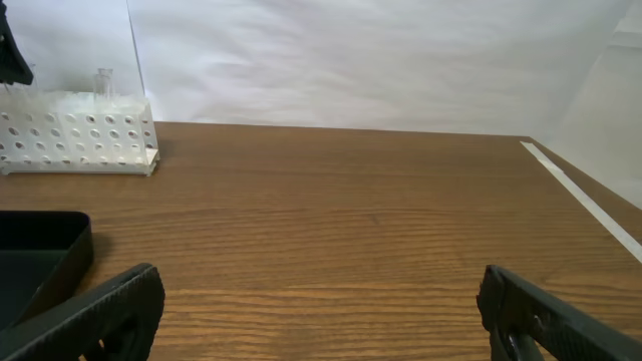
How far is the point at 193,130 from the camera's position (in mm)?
576

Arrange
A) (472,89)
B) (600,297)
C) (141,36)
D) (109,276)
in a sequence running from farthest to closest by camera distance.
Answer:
(472,89) → (141,36) → (600,297) → (109,276)

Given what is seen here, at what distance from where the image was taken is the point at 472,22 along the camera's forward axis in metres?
0.562

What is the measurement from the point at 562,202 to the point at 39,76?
85.2cm

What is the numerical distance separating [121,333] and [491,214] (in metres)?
0.465

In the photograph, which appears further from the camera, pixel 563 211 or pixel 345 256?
pixel 563 211

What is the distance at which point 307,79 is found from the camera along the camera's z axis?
23.10 inches

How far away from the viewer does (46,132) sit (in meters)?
0.406

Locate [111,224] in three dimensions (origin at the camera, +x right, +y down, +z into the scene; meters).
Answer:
(-0.229, 0.045, 0.360)

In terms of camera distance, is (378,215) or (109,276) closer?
(109,276)

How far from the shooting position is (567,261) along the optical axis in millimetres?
383

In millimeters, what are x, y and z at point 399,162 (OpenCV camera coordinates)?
(134, -35, 550)

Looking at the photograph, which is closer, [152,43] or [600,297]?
[600,297]

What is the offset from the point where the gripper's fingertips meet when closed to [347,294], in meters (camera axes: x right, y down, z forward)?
(0.026, 0.075, 0.213)

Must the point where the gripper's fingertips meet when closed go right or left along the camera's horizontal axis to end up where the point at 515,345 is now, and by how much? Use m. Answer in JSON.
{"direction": "right", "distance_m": 0.051}

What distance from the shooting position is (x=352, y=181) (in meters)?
0.488

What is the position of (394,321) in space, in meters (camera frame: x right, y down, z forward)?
(0.067, 0.123, 0.292)

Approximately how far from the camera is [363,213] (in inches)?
16.68

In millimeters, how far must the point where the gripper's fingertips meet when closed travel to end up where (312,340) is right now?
195

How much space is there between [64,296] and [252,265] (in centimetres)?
15.4

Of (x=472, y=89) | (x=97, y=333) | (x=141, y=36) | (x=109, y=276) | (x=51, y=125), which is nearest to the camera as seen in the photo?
(x=97, y=333)

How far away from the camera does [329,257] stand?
13.82 inches

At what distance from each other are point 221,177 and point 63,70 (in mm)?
341

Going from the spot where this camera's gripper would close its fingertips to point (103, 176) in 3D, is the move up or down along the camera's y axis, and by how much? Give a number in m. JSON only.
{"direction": "up", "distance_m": 0.039}

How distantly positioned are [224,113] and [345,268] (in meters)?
0.395

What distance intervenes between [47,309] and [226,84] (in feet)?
1.415

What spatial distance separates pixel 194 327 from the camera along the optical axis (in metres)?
0.267
